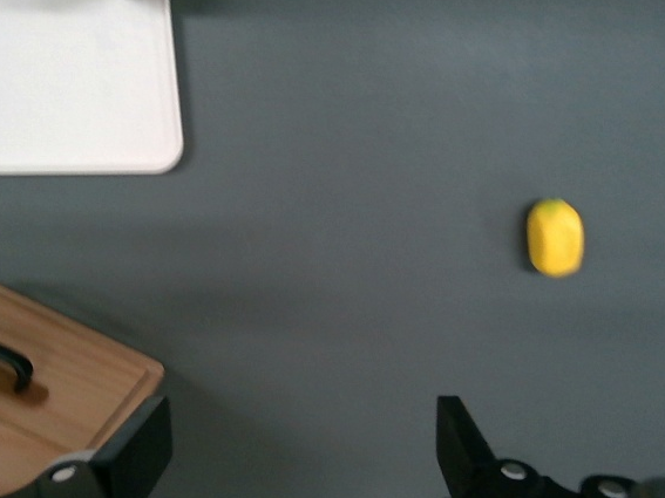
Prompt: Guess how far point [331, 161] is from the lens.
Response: Approx. 18.9 inches

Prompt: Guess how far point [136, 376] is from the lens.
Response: Approx. 20.1 inches

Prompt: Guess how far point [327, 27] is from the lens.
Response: Approx. 17.4 inches

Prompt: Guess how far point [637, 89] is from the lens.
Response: Approx. 18.0 inches

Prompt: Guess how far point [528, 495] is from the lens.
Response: Approx. 3.4 inches

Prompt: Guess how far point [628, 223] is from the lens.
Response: Approx. 19.6 inches

